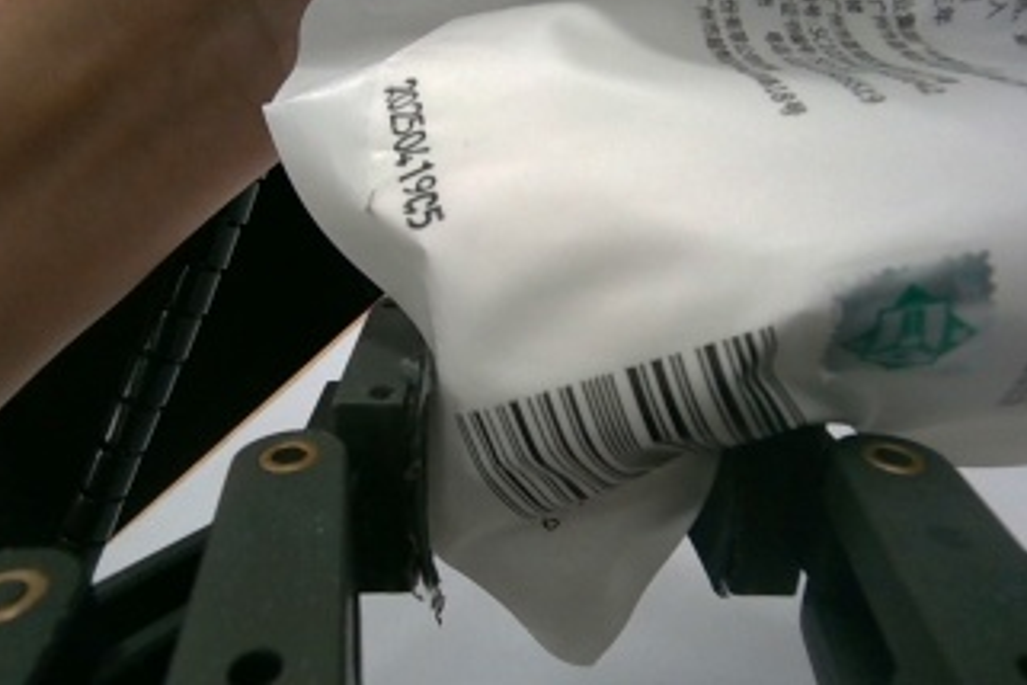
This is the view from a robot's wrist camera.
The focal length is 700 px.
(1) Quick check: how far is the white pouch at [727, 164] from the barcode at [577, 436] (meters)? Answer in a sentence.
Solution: Taking depth into account, the white pouch at [727, 164] and the barcode at [577, 436] are 0.033 meters apart.
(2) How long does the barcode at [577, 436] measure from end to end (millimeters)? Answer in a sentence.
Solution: Along its longest axis, the barcode at [577, 436] measures 34 millimeters.
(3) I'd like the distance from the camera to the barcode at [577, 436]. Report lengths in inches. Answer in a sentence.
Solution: From the viewpoint of this photo, the barcode at [577, 436] is 2.9 inches away.
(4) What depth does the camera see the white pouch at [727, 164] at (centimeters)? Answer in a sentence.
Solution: The range from the camera to the white pouch at [727, 164] is 7.2 centimeters.
